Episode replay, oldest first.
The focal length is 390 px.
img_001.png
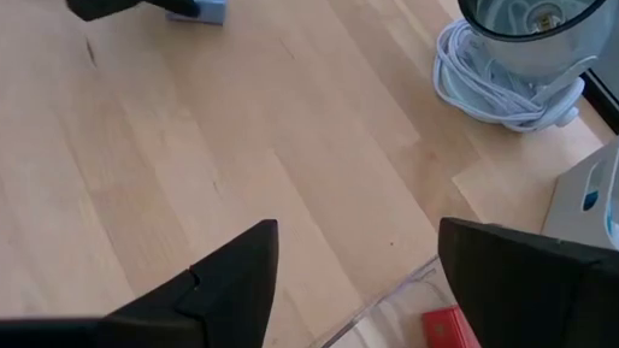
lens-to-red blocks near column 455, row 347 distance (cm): 26.8
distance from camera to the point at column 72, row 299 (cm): 26.7
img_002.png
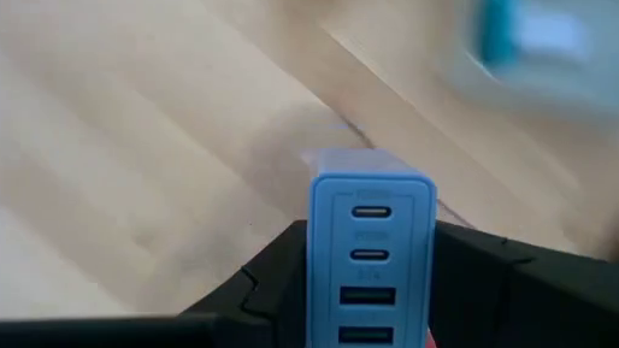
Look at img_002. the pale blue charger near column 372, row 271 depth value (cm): 8.7
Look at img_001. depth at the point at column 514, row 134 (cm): 41.1
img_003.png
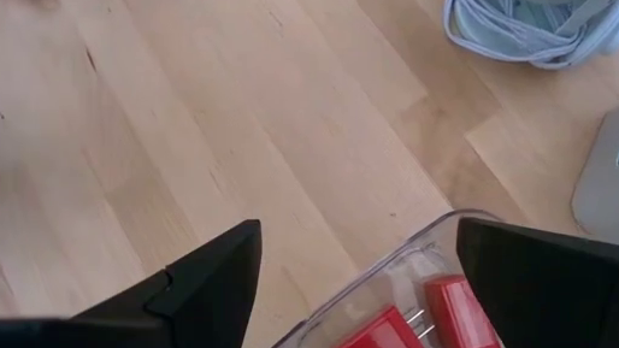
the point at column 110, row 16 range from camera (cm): 37.5
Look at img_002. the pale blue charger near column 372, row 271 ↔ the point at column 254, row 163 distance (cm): 25.1
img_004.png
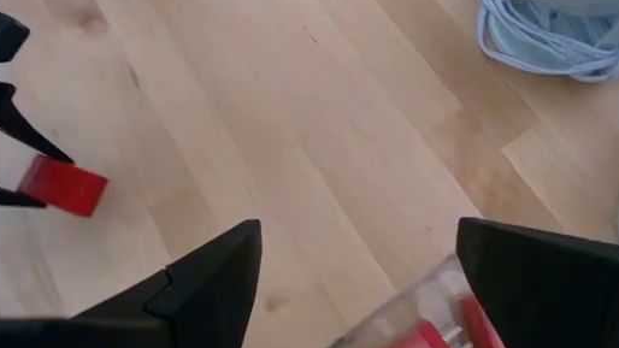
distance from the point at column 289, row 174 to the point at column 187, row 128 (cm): 10.5
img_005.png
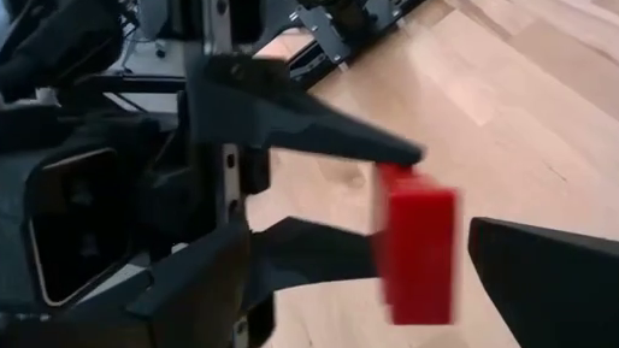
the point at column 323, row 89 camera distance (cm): 61.1
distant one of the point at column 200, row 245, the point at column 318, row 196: point at column 318, row 196
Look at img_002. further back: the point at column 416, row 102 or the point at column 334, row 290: point at column 416, row 102
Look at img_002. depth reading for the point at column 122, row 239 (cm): 32.7
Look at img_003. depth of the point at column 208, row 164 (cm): 33.6
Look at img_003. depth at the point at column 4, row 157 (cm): 34.4
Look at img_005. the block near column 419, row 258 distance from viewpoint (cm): 9.7
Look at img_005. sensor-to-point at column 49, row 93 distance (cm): 17.9
